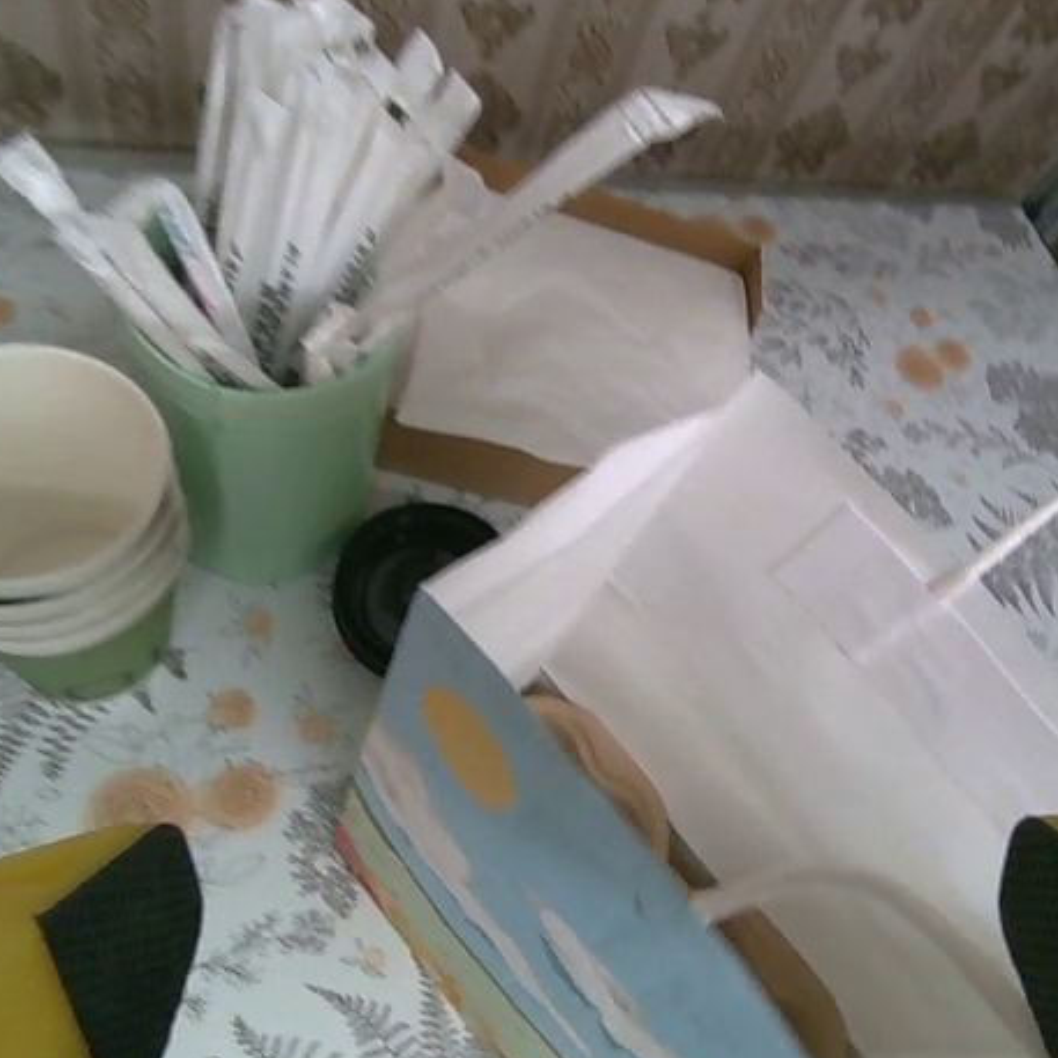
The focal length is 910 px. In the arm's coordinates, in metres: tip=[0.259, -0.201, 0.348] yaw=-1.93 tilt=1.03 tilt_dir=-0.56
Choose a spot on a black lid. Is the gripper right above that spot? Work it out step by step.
Black lid: at (403, 542)
Going straight down, the gripper lands at: (341, 1022)
Gap right in the picture: about 0.002 m
Gap up in the picture: about 0.209 m
Picture right, in the arm's axes = (cos(yaw), sin(yaw)) = (cos(-1.93), sin(-1.93)) = (-0.352, -0.936)
Picture up, in the arm's axes = (-sin(yaw), cos(yaw)) = (0.936, -0.352)
Move = gap right * picture right + gap up * picture up = 0.002 * (-0.352, -0.936) + 0.209 * (0.936, -0.352) = (0.195, -0.075) m
New position = tip + move = (0.259, -0.201) + (0.195, -0.075) = (0.454, -0.276) m
Distance to move = sqrt(0.195^2 + (-0.075)^2) = 0.209 m
Lined up (within 0.02 m)? 0.209 >= 0.02, so no
